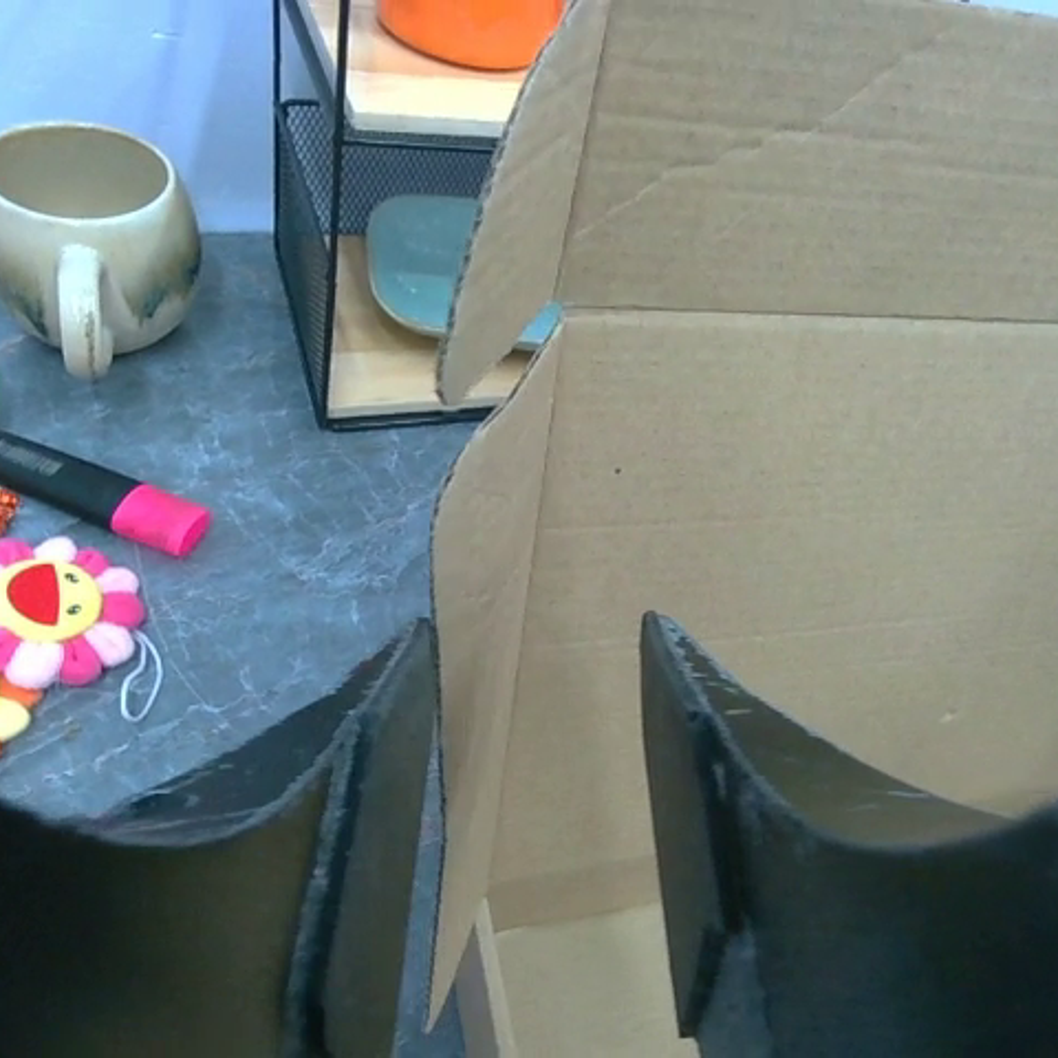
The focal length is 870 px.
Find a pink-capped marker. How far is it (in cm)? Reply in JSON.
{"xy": [78, 486], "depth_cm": 37.5}
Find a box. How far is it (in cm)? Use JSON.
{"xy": [876, 408], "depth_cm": 19.7}
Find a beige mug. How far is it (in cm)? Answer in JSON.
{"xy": [82, 225], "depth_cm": 37.4}
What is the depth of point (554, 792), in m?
0.262
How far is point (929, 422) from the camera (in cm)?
20.3
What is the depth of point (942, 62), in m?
0.147
